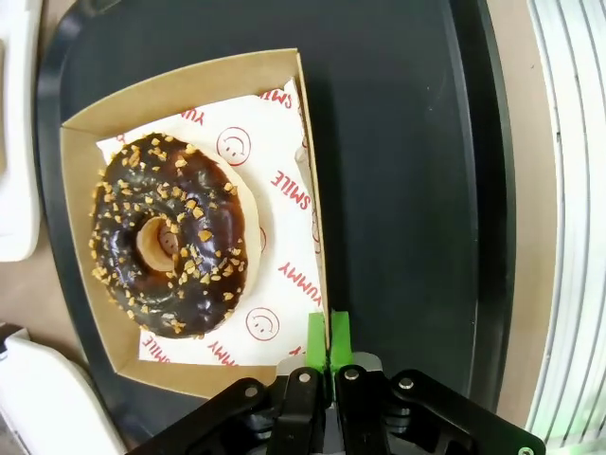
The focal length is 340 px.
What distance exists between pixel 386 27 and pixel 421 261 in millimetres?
108

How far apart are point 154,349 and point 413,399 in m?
0.145

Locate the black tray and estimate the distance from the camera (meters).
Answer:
(408, 141), 0.141 meters

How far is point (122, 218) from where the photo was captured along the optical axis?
13.7cm

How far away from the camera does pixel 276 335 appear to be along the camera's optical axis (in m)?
0.156

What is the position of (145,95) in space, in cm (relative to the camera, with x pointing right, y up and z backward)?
(-6.7, 5.9, -12.8)

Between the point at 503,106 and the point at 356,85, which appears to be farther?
the point at 356,85

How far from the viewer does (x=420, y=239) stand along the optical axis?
5.82 inches

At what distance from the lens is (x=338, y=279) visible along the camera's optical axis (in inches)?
6.32

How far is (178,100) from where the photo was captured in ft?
0.441

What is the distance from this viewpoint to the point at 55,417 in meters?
0.253

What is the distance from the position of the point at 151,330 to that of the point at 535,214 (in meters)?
0.181

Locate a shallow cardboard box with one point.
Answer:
[312, 141]

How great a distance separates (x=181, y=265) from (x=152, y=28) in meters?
0.135

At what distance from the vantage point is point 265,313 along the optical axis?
155mm

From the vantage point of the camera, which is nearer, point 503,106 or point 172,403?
point 503,106

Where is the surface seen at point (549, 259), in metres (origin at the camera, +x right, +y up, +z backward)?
(0.112, -0.012, -0.128)

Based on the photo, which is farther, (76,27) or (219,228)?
(76,27)

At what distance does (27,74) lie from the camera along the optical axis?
0.163 m
